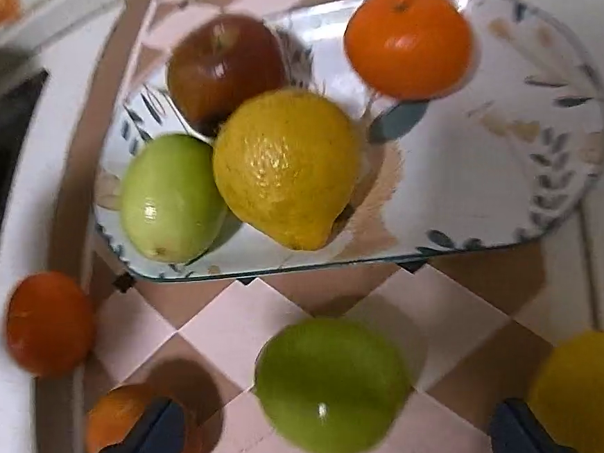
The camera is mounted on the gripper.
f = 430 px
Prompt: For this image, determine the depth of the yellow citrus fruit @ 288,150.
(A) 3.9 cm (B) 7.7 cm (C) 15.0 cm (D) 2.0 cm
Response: (C)

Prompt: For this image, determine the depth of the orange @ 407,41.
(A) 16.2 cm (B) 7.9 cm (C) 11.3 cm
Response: (A)

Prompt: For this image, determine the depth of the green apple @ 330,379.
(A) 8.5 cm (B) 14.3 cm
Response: (B)

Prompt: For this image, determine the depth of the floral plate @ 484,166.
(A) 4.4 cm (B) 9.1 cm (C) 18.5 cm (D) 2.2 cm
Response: (C)

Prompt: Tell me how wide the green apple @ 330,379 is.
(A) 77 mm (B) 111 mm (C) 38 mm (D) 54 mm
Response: (D)

